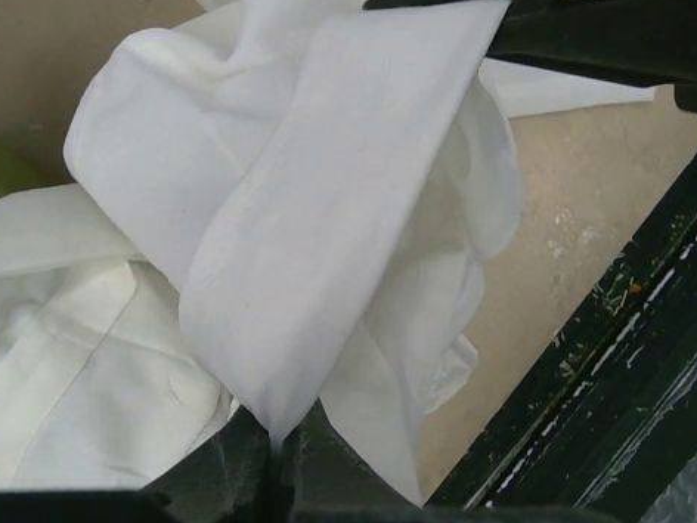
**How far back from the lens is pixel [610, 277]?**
43.3cm

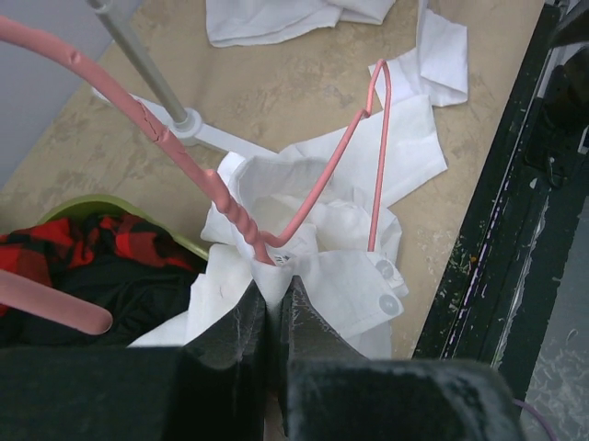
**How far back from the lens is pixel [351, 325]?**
17.2cm

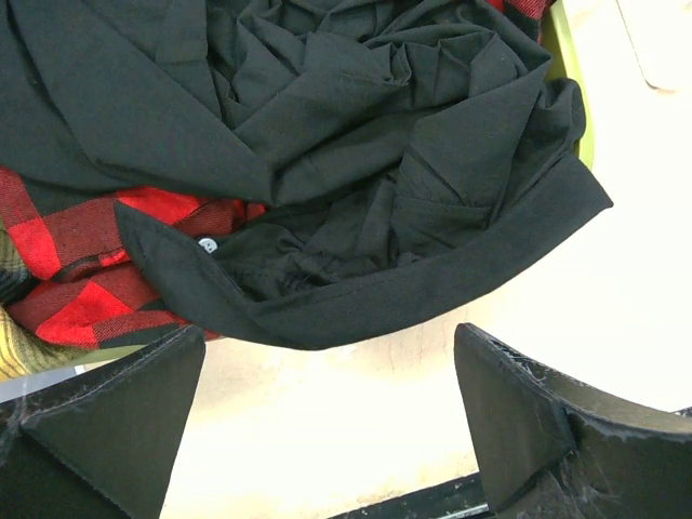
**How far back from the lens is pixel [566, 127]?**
20.2cm

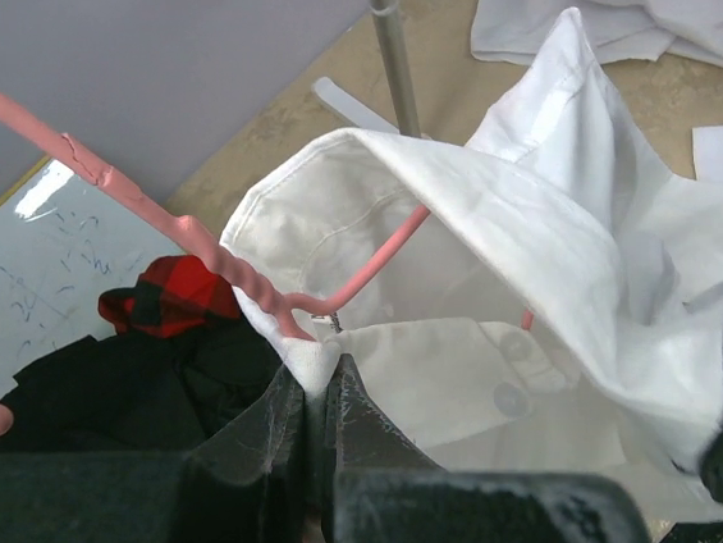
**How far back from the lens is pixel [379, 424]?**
9.0cm

